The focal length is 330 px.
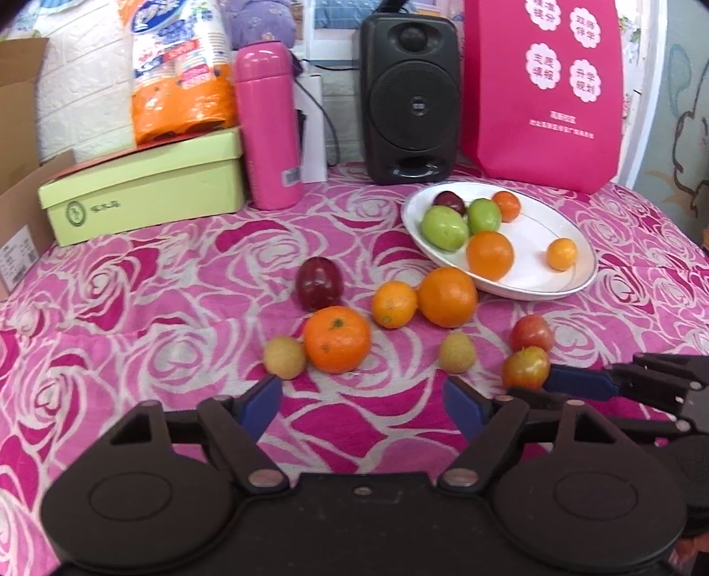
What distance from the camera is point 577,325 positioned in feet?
0.767

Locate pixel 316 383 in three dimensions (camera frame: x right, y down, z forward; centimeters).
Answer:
(-2.8, 4.8, 19.2)

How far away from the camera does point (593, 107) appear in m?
0.350

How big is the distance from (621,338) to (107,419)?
1.291ft

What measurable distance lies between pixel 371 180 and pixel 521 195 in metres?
0.198

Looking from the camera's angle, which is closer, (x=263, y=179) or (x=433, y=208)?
(x=433, y=208)

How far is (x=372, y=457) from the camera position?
15.7 cm

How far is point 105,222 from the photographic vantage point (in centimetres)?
30.0

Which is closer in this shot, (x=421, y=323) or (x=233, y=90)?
(x=421, y=323)

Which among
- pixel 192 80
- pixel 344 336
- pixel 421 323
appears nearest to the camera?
pixel 344 336

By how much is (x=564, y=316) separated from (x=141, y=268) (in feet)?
1.274

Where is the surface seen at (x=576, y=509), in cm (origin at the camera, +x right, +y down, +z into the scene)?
(3.9, 3.8, 4.2)

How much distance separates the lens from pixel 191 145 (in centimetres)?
27.7

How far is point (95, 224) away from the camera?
297 millimetres

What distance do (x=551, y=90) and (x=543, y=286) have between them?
0.315 meters

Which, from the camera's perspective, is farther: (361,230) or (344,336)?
(361,230)

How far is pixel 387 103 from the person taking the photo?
0.328m

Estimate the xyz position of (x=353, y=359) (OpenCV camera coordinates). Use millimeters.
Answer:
(-6, 32, 188)

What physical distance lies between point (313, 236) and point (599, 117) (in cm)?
48.3

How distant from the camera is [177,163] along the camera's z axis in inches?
11.16

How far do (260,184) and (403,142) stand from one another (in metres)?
0.176

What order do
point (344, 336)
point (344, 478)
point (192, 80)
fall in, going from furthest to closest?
point (192, 80), point (344, 336), point (344, 478)

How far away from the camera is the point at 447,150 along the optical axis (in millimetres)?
383
